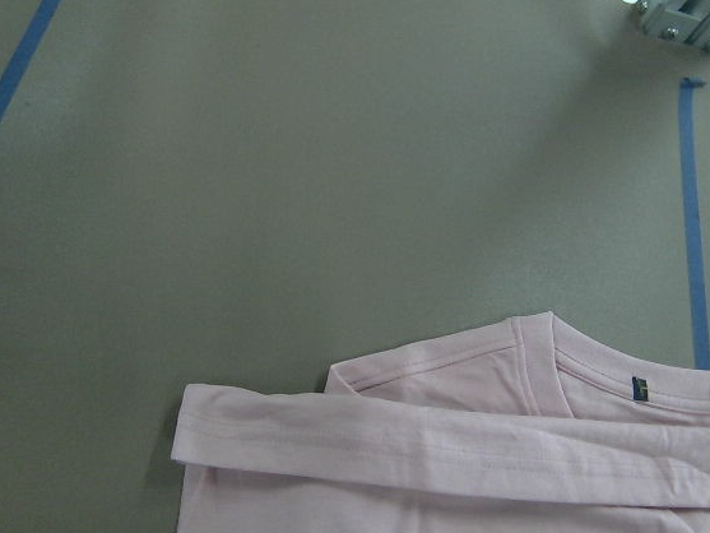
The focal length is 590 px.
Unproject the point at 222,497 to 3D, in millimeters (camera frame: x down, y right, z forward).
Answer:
(101, -58, 256)

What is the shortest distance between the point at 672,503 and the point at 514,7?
0.32 metres

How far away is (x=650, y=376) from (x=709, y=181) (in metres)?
0.14

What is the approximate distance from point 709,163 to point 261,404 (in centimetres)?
31.6

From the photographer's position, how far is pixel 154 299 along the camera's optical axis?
287 millimetres

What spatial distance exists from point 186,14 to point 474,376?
0.877ft

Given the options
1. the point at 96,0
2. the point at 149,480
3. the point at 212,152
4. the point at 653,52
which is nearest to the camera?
the point at 149,480

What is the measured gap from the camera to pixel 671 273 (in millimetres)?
339

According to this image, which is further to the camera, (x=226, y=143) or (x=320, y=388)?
(x=226, y=143)

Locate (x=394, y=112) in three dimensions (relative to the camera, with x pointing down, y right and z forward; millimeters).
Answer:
(-91, 23, 353)

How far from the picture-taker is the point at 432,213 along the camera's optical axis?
1.082 ft

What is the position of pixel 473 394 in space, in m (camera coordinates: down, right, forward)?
(0.063, 0.059, 0.291)

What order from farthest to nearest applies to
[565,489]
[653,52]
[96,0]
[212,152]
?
[653,52] → [96,0] → [212,152] → [565,489]

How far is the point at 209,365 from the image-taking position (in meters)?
0.28

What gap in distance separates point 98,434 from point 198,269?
8.8 cm

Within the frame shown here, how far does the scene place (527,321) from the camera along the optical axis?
311mm

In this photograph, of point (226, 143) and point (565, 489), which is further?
point (226, 143)

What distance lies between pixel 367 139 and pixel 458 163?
0.05m

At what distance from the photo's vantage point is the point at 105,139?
12.46 inches

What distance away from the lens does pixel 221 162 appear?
0.32 metres

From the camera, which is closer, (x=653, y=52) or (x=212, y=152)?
(x=212, y=152)

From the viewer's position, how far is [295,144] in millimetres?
334

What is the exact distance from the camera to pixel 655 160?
370 millimetres
